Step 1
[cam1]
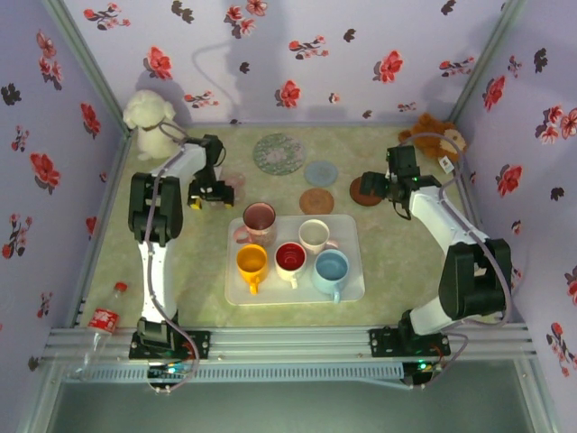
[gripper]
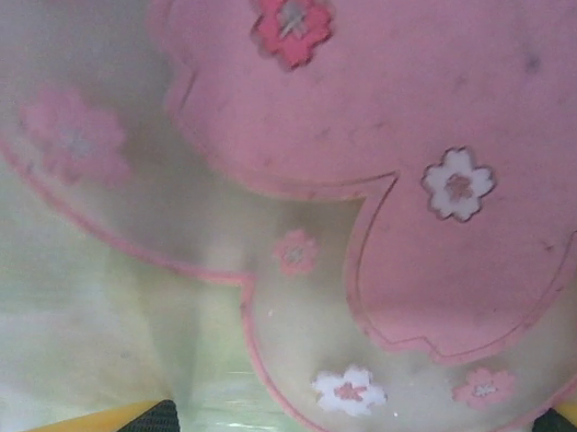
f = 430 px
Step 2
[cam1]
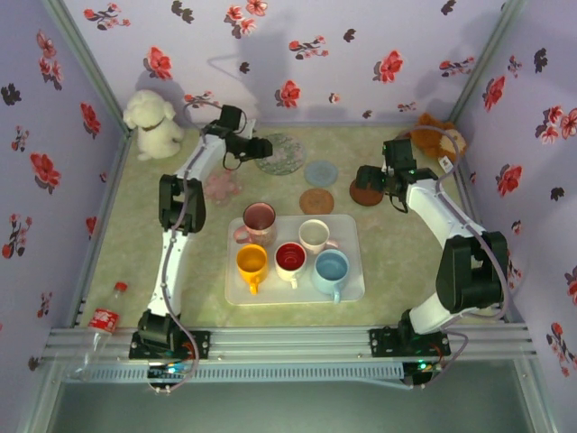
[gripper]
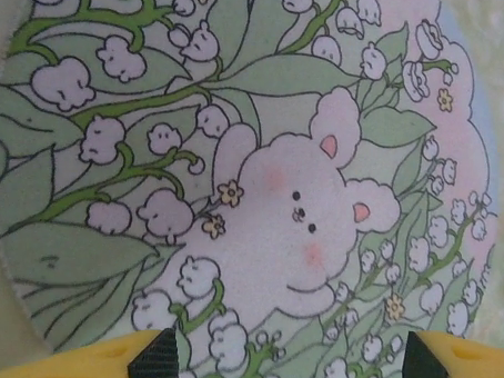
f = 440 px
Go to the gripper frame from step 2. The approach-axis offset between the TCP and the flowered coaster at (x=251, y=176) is 4.3 centimeters.
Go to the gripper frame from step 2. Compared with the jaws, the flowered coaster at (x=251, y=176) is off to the left.
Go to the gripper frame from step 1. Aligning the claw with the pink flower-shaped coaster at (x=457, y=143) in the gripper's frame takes 1.5 centimeters to the right and 5.7 centimeters up.
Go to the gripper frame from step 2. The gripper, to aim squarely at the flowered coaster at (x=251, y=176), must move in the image up.
